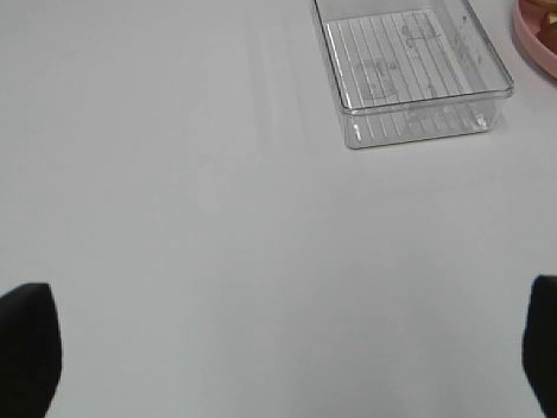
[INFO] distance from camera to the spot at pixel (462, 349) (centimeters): 36.8
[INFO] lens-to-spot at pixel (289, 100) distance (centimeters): 51.0
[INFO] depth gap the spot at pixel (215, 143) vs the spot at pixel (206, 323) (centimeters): 9.4
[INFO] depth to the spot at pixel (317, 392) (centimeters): 35.9
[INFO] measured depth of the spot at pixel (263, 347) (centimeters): 37.8
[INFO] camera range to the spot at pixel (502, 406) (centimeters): 34.7
